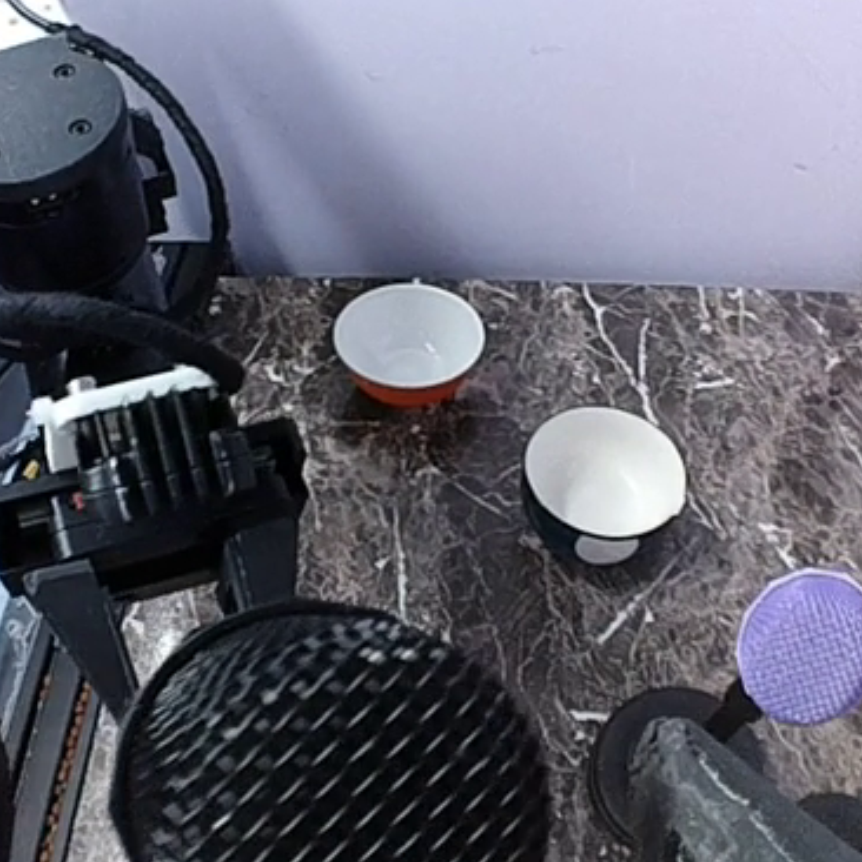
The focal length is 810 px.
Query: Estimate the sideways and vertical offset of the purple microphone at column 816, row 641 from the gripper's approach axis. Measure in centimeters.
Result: 13.8 cm to the right / 6.3 cm down
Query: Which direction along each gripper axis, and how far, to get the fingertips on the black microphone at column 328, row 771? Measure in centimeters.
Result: 0.1 cm to the right / 2.0 cm up / 1.3 cm back
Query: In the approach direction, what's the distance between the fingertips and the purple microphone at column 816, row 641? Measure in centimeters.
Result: Roughly 7.5 cm
